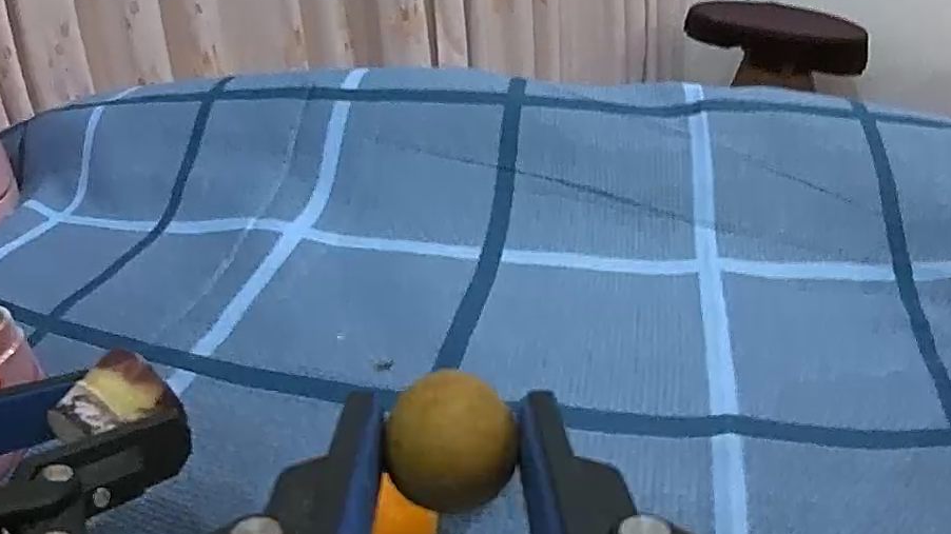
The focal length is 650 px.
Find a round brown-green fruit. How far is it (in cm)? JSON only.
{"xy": [449, 443], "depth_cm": 10.8}
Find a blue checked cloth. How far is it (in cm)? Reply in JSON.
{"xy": [754, 292], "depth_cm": 26.7}
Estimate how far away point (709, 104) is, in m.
0.33
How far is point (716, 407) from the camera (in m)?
0.21
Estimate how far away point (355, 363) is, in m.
0.25
